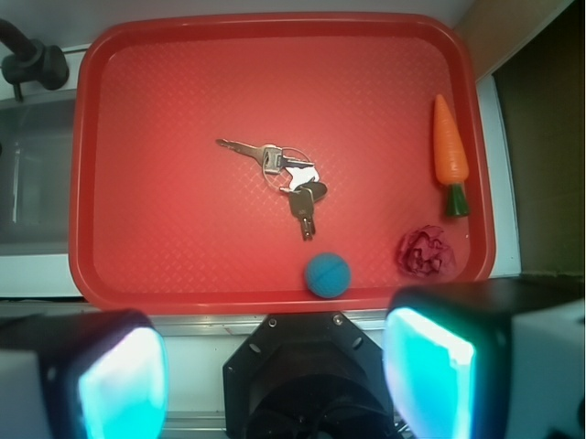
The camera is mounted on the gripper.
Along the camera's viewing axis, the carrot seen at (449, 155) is 28.2 cm out.
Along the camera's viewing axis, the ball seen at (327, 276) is 26.4 cm out.
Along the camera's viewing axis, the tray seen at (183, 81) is 31.2 cm out.
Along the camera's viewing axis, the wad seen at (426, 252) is 25.4 cm out.
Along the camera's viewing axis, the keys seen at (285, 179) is 30.0 cm out.
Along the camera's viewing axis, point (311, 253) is 29.5 cm out.
